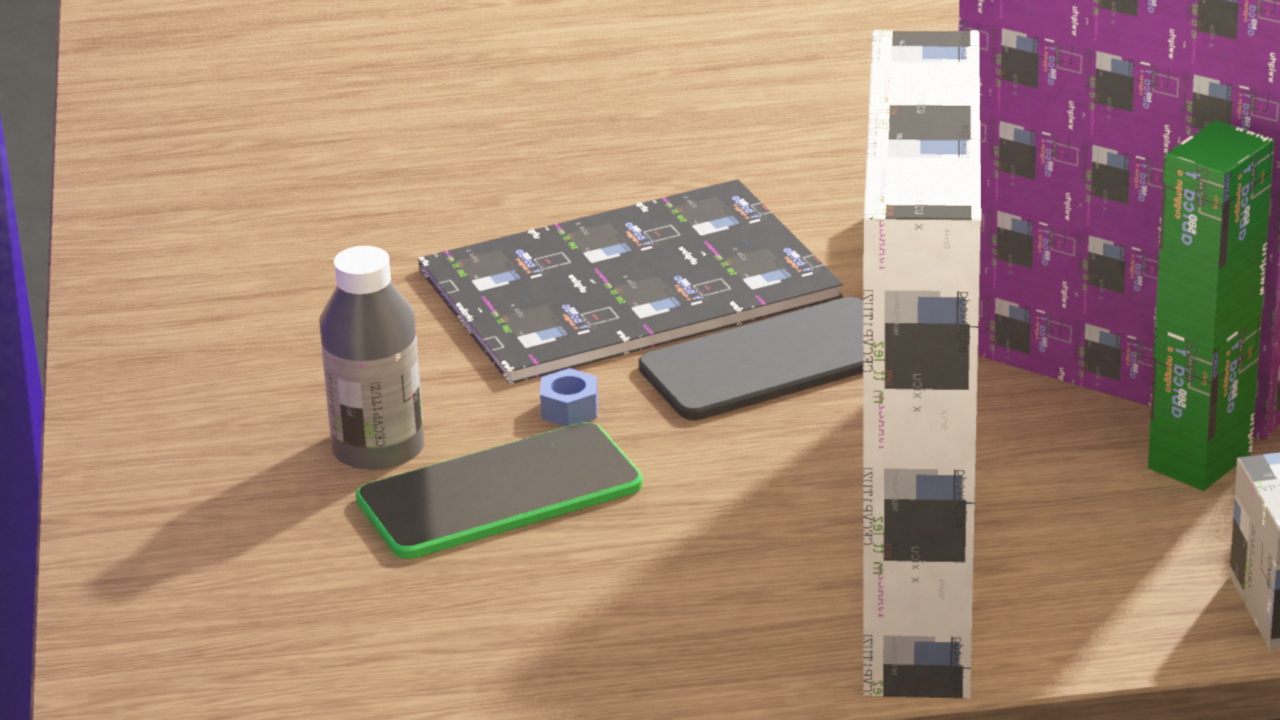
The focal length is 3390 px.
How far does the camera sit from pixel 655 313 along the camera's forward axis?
6.669ft

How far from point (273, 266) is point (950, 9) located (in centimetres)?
55.9

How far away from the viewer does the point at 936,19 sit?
2378mm

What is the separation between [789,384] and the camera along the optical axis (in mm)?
1964

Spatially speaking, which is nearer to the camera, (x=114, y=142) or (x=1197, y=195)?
(x=1197, y=195)

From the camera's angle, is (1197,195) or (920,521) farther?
(1197,195)

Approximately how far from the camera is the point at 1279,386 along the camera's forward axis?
190.5 centimetres

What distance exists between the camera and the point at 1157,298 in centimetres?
183.1

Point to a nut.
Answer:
(568, 397)

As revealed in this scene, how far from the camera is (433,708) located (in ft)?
5.666

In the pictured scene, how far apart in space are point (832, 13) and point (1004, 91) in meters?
0.509

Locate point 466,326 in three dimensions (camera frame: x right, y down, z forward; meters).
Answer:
(-0.105, -0.020, 2.044)

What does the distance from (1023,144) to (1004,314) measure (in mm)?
115

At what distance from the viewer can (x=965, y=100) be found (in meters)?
1.671

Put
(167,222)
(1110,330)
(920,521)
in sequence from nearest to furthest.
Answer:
(920,521) < (1110,330) < (167,222)

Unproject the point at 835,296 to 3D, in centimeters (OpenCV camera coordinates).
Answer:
(11.9, -3.9, 205.9)

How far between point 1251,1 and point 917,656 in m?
0.391

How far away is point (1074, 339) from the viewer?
1.951 metres
